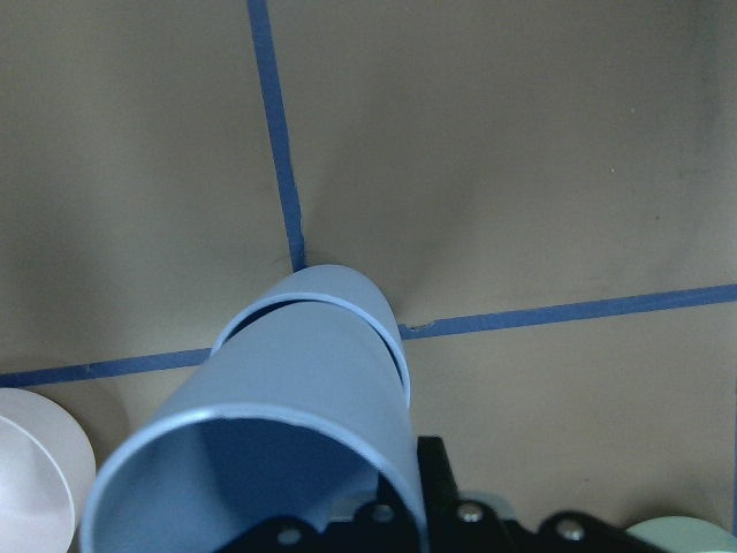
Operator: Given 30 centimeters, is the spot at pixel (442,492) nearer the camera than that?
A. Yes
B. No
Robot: A. Yes
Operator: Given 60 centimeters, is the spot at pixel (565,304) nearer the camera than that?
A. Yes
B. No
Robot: A. Yes
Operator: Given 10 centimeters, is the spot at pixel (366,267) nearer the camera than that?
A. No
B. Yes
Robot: A. No
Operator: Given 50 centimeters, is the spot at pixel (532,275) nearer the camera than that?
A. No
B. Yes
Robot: B. Yes
